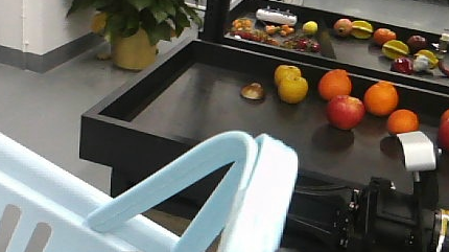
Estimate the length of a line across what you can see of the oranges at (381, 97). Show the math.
Real size: about 9.9 cm
Edges: (381, 81), (381, 116)
Size in pixels = 116 - 81 = 35 px
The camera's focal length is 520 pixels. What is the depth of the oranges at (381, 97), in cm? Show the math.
Depth = focal length * real size / size in pixels = 520 * 9.9 / 35 = 147.1 cm
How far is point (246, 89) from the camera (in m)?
1.436
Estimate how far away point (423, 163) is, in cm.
43.7
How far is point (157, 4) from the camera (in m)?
2.837
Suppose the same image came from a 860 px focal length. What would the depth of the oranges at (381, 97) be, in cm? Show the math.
Depth = focal length * real size / size in pixels = 860 * 9.9 / 35 = 243.3 cm
